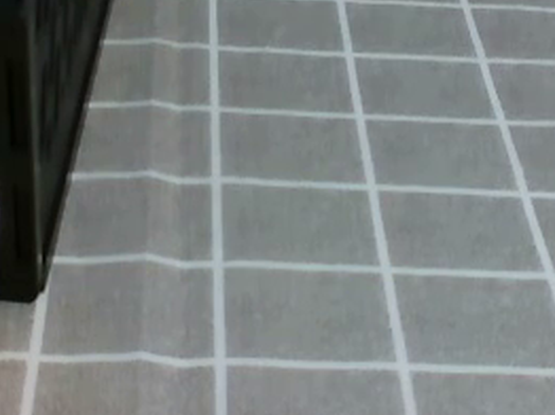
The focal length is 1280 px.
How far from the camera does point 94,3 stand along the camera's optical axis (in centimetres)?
42.9

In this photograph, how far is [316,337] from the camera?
1.170 feet

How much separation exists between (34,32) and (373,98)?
0.162 m

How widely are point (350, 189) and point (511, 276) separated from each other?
0.059 m

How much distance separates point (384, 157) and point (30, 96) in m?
0.145

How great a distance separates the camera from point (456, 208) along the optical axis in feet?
1.340

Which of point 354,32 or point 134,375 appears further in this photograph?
point 354,32

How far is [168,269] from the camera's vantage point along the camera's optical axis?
371 mm

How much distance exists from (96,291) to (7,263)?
0.028m

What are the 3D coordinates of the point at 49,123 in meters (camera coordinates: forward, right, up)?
(0.351, -0.062, 0.023)

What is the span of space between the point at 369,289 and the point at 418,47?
13.7cm

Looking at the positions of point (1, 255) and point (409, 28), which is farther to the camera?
point (409, 28)

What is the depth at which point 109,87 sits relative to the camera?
0.439 meters

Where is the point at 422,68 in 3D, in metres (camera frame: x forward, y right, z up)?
(0.470, 0.053, 0.050)

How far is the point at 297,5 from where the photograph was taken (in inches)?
19.48

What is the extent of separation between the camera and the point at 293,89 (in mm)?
450

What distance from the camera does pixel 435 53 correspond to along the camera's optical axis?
1.569 feet

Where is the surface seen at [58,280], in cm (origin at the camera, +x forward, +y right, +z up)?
(36.3, -6.2, -2.1)

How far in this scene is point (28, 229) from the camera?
34.2 cm

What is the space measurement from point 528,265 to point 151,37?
0.539 feet

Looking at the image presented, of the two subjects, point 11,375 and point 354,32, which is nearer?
point 11,375
